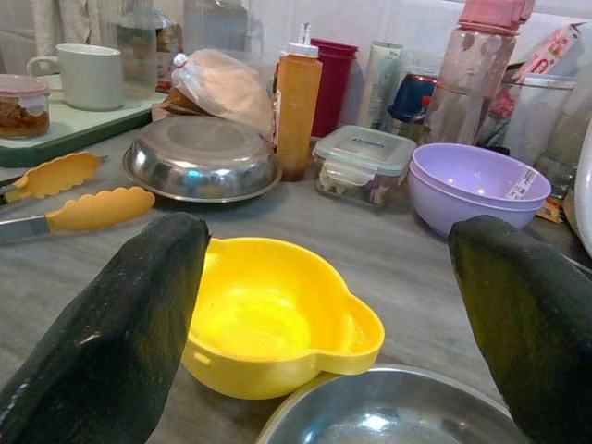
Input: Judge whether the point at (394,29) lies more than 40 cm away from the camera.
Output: Yes.
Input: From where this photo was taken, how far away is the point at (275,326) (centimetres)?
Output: The depth is 24.8 cm.
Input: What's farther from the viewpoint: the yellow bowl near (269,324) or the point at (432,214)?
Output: I'd go with the point at (432,214).
